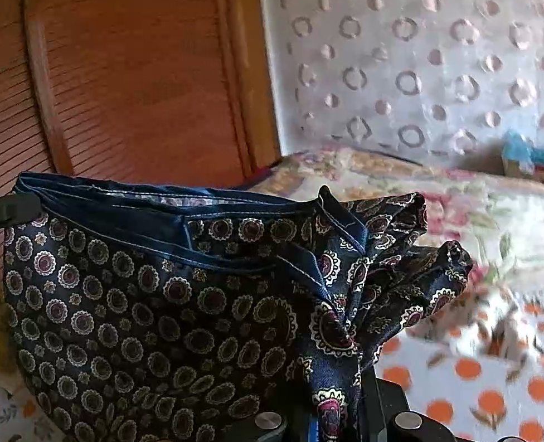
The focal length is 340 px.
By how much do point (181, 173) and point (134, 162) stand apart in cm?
18.4

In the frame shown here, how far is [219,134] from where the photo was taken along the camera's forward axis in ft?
3.866

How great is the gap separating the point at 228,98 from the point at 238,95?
0.060 metres

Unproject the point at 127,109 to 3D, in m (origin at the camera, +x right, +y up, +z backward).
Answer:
(-0.389, 0.298, -0.849)

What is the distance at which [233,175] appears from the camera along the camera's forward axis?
4.153ft

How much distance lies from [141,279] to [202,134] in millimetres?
988

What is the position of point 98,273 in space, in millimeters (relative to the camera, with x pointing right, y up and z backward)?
(-98, -26, -179)

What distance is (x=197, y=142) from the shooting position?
1092 millimetres

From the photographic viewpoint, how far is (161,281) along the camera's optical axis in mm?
177

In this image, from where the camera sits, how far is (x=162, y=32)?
88.4 centimetres

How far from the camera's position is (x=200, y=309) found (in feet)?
0.577

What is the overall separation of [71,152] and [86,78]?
0.597 feet

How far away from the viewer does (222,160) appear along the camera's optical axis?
120.5cm

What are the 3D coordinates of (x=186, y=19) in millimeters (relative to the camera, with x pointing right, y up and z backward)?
(-289, 623, -944)

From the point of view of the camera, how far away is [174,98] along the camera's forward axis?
979 mm

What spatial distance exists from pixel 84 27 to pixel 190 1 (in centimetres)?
38.1

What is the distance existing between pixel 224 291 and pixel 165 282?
0.032m

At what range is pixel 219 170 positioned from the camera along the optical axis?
1.198 m
